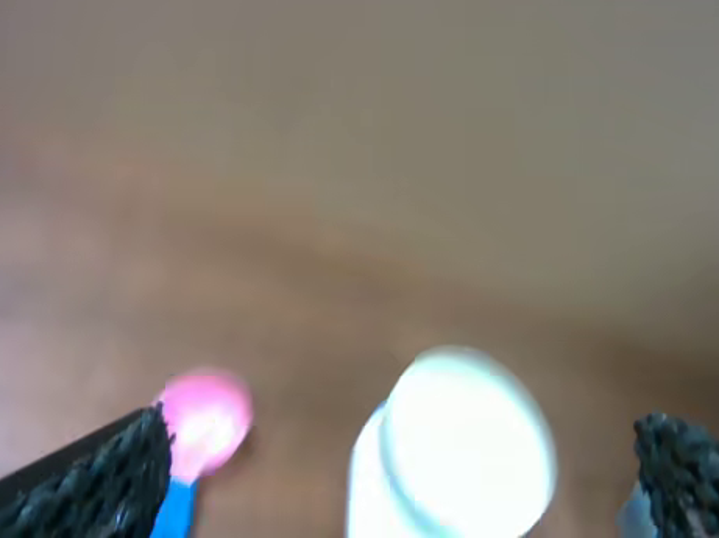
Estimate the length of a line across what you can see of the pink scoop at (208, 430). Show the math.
True span ≈ 9.0 cm
Edges: (199, 369), (215, 468)
Span in pixels = √((215 − 199)² + (468 − 369)²) = 100 px
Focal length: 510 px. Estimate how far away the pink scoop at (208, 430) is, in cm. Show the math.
Depth = focal length × true span / span in pixels = 510 × 9.0 / 100 = 45.9 cm
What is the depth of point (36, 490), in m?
0.064
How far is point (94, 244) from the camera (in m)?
0.501
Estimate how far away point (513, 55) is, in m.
0.546
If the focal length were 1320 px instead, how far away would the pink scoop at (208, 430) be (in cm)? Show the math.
Depth = focal length × true span / span in pixels = 1320 × 9.0 / 100 = 118.8 cm
